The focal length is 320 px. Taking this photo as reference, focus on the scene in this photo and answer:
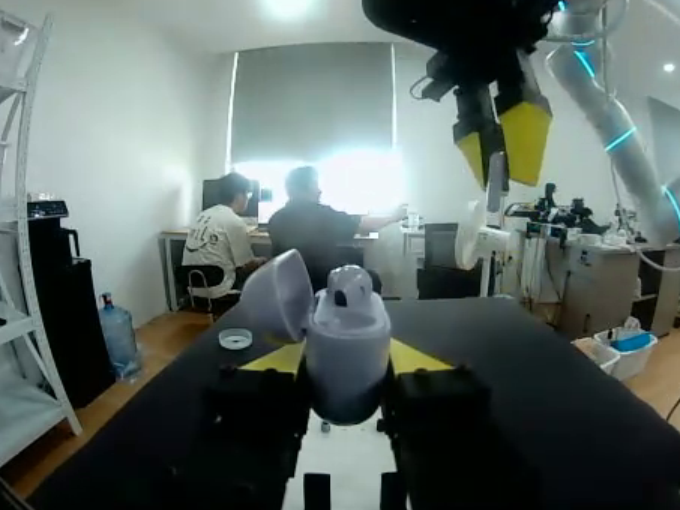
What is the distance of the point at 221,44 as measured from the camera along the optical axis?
95.74 inches

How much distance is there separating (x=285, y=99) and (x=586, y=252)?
2.818 metres

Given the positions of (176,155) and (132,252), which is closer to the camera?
(132,252)

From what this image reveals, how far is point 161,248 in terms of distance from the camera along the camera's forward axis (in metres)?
2.369

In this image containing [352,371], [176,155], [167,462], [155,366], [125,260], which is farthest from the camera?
[176,155]

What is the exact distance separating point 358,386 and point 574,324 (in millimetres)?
2161

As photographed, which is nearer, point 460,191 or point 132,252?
point 132,252

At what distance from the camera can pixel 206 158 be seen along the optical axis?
2949 mm

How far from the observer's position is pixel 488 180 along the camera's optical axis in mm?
159

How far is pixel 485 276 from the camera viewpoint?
56.57 inches

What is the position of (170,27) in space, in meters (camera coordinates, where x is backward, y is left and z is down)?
(-1.921, 1.510, -1.926)

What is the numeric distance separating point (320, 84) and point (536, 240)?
236.6 cm

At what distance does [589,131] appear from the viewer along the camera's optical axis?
2.354 metres

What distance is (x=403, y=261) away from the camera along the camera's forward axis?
2.593 m

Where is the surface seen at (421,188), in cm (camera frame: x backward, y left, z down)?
(-278.0, -74.3, -60.3)

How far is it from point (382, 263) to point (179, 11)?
2716 mm

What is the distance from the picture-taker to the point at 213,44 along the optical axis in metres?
2.413

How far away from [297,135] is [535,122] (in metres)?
2.925

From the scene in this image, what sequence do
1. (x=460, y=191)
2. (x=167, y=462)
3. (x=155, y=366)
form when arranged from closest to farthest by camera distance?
(x=167, y=462) < (x=155, y=366) < (x=460, y=191)

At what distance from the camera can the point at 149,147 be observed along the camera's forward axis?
207.5 centimetres

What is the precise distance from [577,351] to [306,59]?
3143 millimetres

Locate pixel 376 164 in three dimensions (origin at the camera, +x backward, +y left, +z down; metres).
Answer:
(-2.788, -0.329, -0.825)

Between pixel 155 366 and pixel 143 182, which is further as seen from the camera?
pixel 143 182
